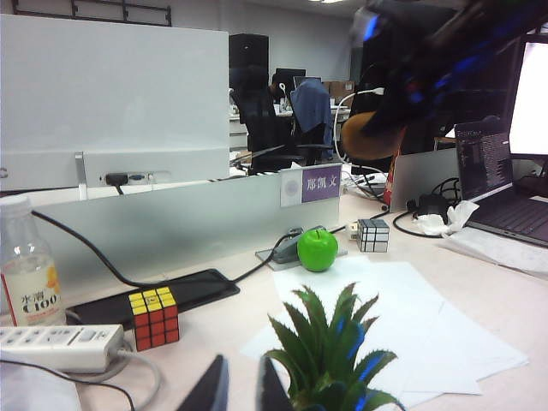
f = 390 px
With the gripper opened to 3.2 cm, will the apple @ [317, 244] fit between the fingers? No.
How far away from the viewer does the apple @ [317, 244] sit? Around 72.9 cm.
